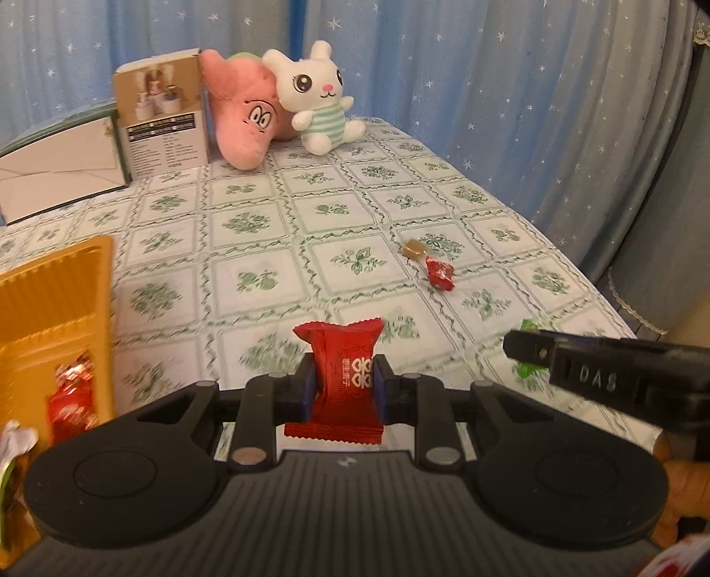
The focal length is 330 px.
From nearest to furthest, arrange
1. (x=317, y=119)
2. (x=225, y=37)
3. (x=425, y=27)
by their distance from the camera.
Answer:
1. (x=317, y=119)
2. (x=225, y=37)
3. (x=425, y=27)

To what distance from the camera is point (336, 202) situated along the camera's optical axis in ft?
1.316

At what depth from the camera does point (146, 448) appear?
0.182ft

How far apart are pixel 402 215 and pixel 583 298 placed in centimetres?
24.5

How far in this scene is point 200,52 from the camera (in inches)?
14.80

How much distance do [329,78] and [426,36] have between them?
375 mm

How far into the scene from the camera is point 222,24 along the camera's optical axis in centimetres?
51.9

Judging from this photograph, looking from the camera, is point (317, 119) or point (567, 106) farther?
point (567, 106)

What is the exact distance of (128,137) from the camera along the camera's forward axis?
0.391 m

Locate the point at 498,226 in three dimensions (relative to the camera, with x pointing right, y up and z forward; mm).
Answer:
(201, 72, 401)

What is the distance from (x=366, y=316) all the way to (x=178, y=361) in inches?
6.35

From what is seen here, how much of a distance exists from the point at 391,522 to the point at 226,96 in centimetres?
54.2

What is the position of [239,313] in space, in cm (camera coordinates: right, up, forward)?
(-9.2, -2.8, 27.4)

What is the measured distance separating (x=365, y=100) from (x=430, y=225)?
0.452 meters

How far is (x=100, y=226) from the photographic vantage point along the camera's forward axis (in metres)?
0.349

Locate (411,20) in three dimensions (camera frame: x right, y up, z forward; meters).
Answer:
(0.150, 0.598, 0.578)

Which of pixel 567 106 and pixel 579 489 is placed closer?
pixel 579 489

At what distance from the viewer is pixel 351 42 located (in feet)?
1.848

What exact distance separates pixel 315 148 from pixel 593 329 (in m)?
0.447

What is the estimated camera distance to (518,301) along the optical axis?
306mm

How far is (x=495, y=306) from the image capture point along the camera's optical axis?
0.300 m

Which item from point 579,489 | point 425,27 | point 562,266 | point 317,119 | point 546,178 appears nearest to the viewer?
point 579,489

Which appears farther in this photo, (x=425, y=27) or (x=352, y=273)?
(x=425, y=27)
